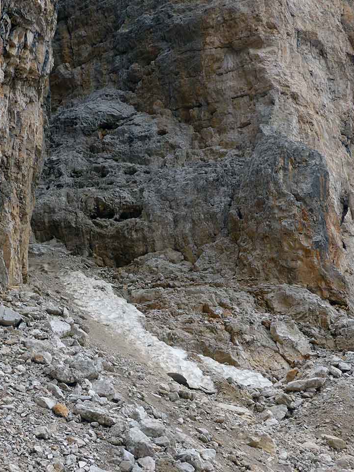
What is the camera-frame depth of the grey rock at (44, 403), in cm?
907.0
